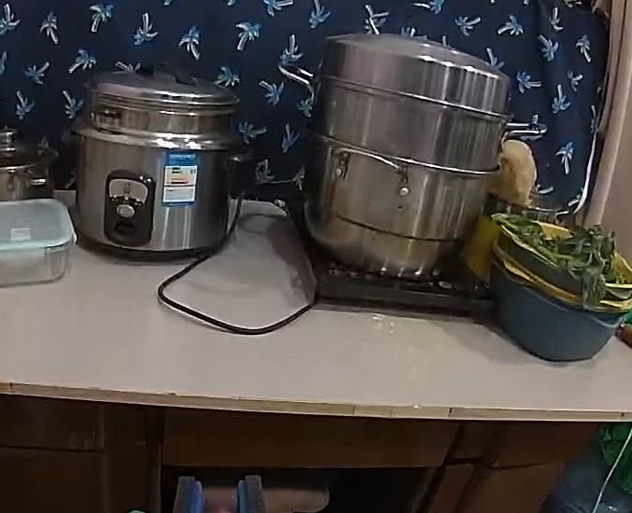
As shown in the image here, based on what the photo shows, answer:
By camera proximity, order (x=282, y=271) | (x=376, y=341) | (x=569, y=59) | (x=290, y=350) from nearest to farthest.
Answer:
(x=290, y=350) < (x=376, y=341) < (x=282, y=271) < (x=569, y=59)

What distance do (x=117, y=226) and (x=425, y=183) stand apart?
1.401ft

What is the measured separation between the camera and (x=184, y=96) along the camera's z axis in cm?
76.3

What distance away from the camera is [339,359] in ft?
2.210

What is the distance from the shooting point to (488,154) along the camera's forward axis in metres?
0.780

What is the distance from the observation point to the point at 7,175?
2.793 feet

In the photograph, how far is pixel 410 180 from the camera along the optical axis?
2.435 feet

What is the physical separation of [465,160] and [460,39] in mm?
434

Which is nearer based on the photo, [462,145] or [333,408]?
[333,408]

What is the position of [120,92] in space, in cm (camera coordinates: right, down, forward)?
(-26.1, -23.5, 74.6)

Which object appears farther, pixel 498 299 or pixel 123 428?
pixel 498 299

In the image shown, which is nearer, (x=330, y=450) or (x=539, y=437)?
(x=330, y=450)

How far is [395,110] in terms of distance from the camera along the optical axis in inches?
28.39

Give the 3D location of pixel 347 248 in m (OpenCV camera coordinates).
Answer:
(0.045, -0.012, 0.816)

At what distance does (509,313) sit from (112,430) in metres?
0.581

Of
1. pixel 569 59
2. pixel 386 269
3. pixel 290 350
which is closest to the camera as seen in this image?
pixel 290 350

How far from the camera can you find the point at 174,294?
2.435 feet

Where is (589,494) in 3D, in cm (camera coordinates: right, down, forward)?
(54.4, 42.6, 94.5)

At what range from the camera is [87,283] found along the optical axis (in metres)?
0.731

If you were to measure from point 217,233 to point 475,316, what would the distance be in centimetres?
41.6

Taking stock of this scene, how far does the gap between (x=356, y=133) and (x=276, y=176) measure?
41.5 cm

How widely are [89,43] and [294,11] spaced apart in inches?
14.77

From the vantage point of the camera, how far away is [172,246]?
81.9cm
